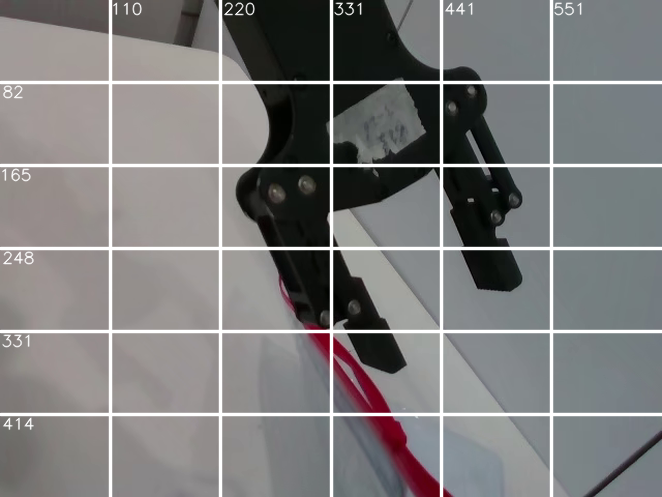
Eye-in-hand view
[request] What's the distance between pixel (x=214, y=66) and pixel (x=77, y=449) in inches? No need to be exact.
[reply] 20 in
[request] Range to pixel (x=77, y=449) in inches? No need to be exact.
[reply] 12 in
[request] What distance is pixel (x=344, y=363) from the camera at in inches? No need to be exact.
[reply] 18 in
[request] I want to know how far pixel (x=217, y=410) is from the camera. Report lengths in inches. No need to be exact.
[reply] 15 in
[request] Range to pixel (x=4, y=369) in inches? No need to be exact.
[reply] 13 in
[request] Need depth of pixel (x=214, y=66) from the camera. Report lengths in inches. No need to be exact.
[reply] 28 in
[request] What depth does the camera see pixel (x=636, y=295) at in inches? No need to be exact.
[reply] 17 in
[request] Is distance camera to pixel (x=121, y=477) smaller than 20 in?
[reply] Yes
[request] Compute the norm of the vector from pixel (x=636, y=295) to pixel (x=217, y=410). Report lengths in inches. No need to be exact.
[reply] 11 in
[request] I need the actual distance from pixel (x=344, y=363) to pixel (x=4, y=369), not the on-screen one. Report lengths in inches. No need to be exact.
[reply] 8 in
